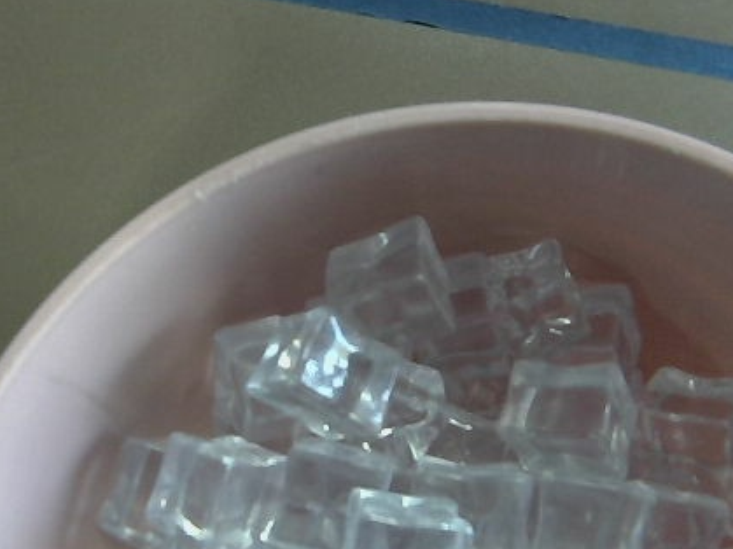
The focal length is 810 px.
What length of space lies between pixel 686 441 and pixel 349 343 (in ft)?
0.263

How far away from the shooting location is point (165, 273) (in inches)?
6.04

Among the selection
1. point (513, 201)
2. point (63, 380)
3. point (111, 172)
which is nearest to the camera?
point (63, 380)

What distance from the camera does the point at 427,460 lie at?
0.589 ft

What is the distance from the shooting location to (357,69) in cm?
24.3

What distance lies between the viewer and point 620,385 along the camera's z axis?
0.601 feet

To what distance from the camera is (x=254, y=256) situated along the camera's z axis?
172mm

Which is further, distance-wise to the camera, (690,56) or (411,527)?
(690,56)

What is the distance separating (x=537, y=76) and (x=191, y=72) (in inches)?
4.00

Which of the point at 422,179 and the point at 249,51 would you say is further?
the point at 249,51

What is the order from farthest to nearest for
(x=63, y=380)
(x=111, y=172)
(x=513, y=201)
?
(x=111, y=172)
(x=513, y=201)
(x=63, y=380)

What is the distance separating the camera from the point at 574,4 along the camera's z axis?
0.245 metres

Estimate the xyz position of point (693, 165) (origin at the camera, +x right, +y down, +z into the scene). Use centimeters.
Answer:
(5.6, -1.9, 14.3)

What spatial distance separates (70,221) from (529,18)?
14.7 centimetres

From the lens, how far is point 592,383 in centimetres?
18.3

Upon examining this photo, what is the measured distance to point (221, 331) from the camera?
0.632ft

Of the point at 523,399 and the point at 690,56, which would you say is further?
the point at 690,56

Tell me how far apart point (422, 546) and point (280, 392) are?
0.044 m

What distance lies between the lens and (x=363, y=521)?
162 millimetres

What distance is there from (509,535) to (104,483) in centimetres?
9.3

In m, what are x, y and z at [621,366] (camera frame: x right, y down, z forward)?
(0.059, 0.021, 0.189)

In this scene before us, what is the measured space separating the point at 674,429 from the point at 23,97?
201mm

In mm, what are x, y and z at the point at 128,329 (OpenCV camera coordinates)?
(-48, 11, 160)
